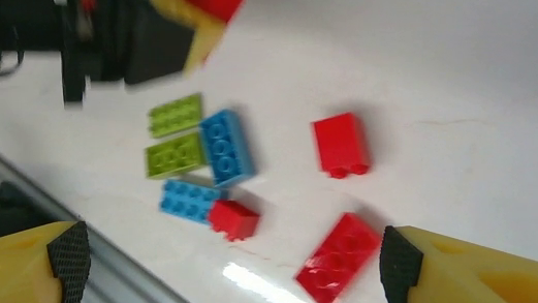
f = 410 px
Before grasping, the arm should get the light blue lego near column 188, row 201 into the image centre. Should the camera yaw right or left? Left
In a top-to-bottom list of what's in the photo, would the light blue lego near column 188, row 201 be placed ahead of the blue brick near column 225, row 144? No
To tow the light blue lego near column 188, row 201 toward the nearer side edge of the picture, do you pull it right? No
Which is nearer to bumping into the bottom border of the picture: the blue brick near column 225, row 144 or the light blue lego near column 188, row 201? The light blue lego
